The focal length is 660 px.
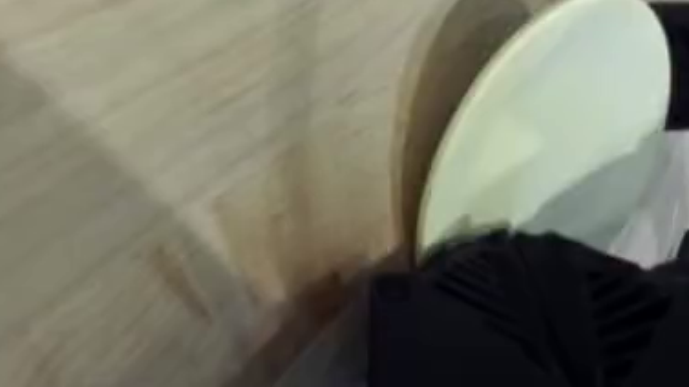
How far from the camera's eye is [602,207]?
21.5cm

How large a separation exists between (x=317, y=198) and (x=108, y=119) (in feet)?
0.181

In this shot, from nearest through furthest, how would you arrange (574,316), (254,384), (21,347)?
(21,347), (254,384), (574,316)

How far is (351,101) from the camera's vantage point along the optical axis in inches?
5.98

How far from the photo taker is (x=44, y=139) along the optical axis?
0.304 feet

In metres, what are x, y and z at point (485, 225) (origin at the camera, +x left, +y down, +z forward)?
(-0.041, 0.009, 0.191)

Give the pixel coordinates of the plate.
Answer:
(551, 119)

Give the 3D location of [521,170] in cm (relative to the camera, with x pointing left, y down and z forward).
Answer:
(-5.2, -0.7, 19.2)

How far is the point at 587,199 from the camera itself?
210 millimetres

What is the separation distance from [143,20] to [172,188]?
0.028m

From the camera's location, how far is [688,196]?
0.625 metres

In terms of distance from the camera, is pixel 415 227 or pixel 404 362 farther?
pixel 415 227

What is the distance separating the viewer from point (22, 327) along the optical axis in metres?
0.094

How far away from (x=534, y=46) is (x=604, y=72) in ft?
0.102

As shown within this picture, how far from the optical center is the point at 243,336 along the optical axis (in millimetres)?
133

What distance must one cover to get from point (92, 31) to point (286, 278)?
0.065 m

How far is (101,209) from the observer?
0.102m

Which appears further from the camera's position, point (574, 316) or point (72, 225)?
point (574, 316)
